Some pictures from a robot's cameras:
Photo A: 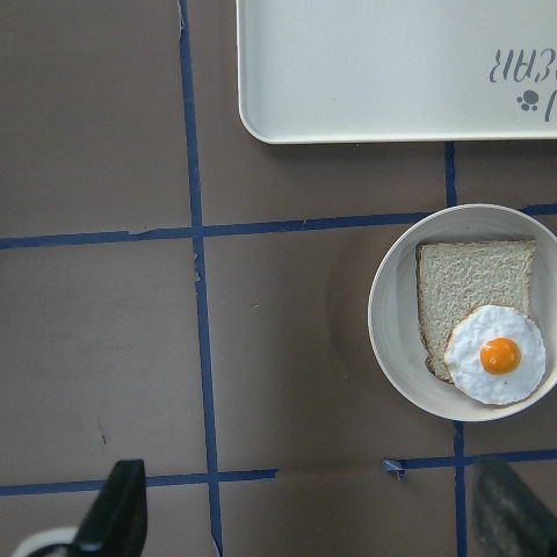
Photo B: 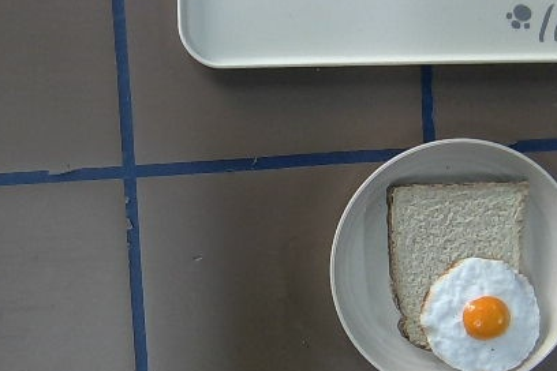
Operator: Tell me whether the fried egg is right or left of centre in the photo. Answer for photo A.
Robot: right
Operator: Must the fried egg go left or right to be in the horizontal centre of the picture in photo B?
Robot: left
